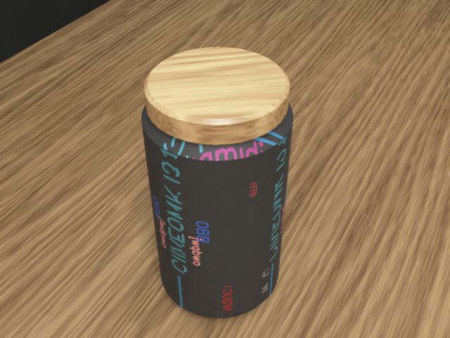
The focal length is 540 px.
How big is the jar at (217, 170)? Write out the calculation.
Real size ~ 16.0 cm
Endpoints: (217, 47), (217, 317)
Size in pixels = 317 - 47 = 270 px
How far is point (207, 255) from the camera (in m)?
0.293
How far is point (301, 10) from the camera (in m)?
0.686
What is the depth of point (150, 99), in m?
0.255
